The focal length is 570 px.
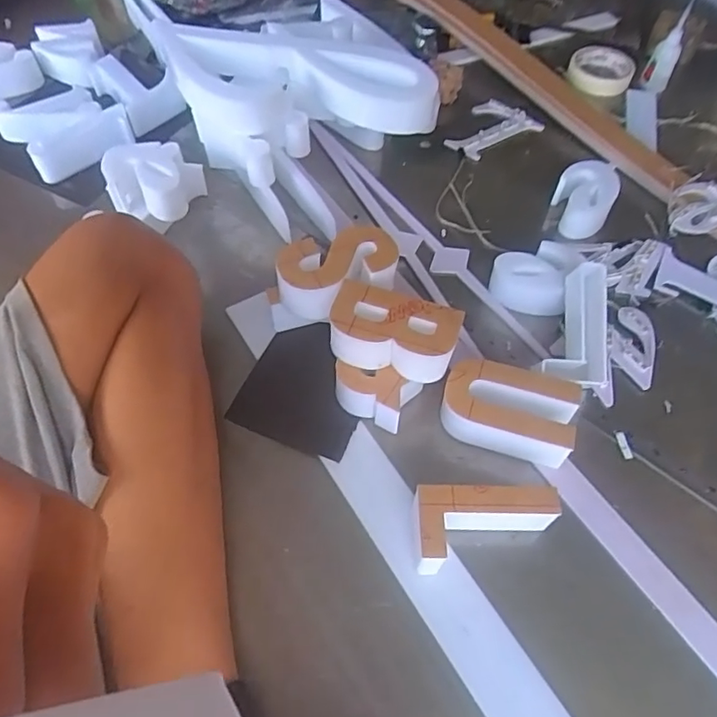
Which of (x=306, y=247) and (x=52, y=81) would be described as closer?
(x=306, y=247)

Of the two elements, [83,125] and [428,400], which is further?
[83,125]

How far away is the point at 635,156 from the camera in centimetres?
71.0

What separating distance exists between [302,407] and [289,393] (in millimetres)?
20

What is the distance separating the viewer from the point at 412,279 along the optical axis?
2.074 ft

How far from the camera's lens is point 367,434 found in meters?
0.511

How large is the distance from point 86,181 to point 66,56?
0.823 feet

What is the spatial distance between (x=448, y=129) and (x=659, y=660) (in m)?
0.641

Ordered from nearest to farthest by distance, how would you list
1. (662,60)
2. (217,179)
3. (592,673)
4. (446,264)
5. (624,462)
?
(592,673)
(624,462)
(446,264)
(217,179)
(662,60)

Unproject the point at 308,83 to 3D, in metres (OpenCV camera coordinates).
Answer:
(-0.058, -0.318, 0.655)

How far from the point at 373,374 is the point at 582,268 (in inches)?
8.90

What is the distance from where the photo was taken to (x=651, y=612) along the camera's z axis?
430 mm

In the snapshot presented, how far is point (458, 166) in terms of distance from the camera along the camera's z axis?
2.346 feet

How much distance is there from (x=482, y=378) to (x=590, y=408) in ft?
0.390

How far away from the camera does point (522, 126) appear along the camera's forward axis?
76.5 centimetres

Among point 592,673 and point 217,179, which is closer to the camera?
point 592,673

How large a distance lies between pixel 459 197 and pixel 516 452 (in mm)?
347

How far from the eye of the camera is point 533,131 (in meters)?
0.764

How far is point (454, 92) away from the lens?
781 millimetres

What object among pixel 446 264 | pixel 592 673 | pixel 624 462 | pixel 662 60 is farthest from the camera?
pixel 662 60

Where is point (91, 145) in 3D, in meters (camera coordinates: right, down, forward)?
(-0.332, -0.266, 0.706)

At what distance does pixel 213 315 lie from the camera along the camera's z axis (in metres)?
0.593

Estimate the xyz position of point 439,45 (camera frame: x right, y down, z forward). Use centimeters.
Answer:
(12.1, -46.8, 84.7)
